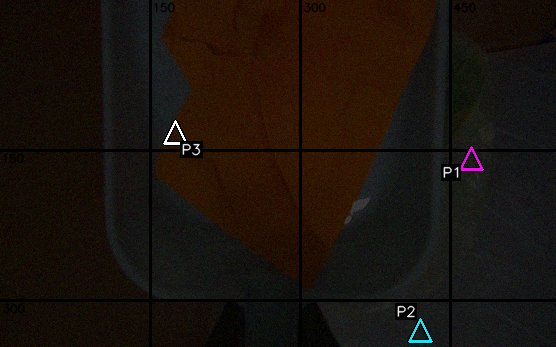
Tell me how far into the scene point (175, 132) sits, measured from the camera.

roughly 8.3 cm

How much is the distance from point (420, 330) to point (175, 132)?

roughly 44.6 cm

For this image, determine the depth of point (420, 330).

roughly 31.3 cm

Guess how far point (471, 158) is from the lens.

roughly 14.9 cm

